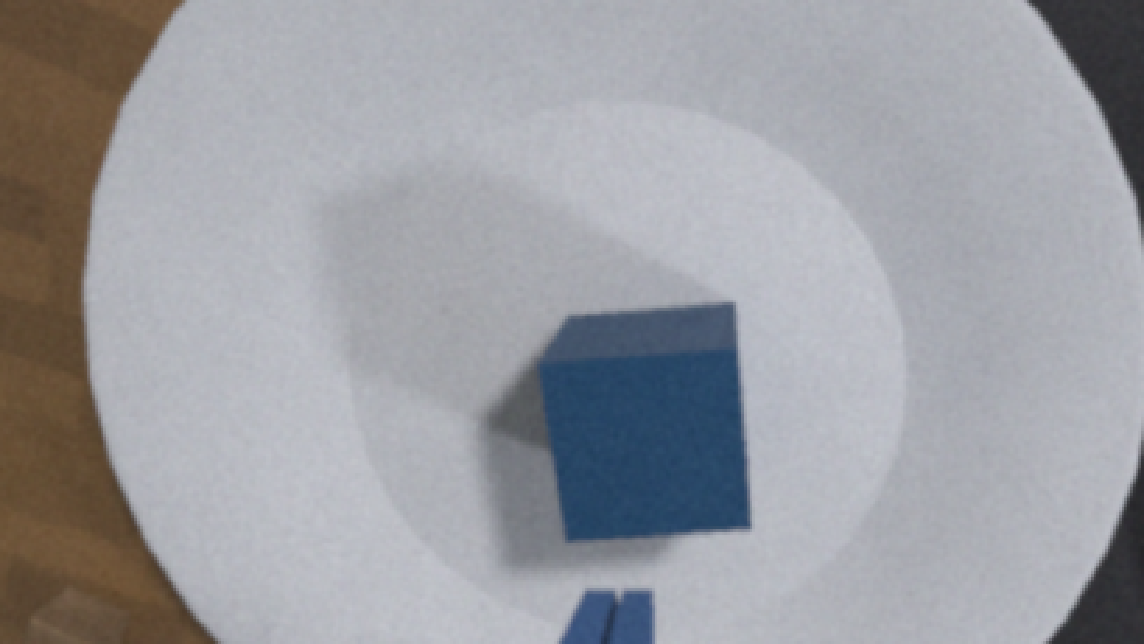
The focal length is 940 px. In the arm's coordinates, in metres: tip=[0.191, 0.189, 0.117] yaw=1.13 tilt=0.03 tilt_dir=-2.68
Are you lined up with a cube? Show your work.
Cube: at (647, 424)
Going straight down, the gripper lands at: (661, 402)
Error right in the image ~ -0.003 m
Error up in the image ~ -0.005 m
Image right, in the arm's axes = (cos(yaw), sin(yaw)) = (cos(1.13), sin(1.13)) = (0.427, 0.904)
Image up, in the arm's axes = (-sin(yaw), cos(yaw)) = (-0.904, 0.427)
Move = error right * image right + error up * image up = -0.003 * (0.427, 0.904) + (-0.005) * (-0.904, 0.427) = (0.003, -0.005) m
Goal = tip + move = (0.191, 0.189) + (0.003, -0.005) = (0.194, 0.184) m
Length of the move = sqrt(0.003**2 + (-0.005)**2) = 0.006 m
Lined up (within 0.02 m)? 0.006 < 0.02, so yes
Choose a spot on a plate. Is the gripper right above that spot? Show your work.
Plate: at (605, 161)
Going straight down, the gripper lands at: (661, 402)
Error right in the image ~ -0.016 m
Error up in the image ~ 0.046 m
Image right, in the arm's axes = (cos(yaw), sin(yaw)) = (cos(1.13), sin(1.13)) = (0.427, 0.904)
Image up, in the arm's axes = (-sin(yaw), cos(yaw)) = (-0.904, 0.427)
Move = error right * image right + error up * image up = -0.016 * (0.427, 0.904) + 0.046 * (-0.904, 0.427) = (-0.048, 0.005) m
Goal = tip + move = (0.191, 0.189) + (-0.048, 0.005) = (0.143, 0.194) m
Length of the move = sqrt((-0.048)**2 + 0.005**2) = 0.048 m
Lined up (within 0.02 m)? 0.048 >= 0.02, so no
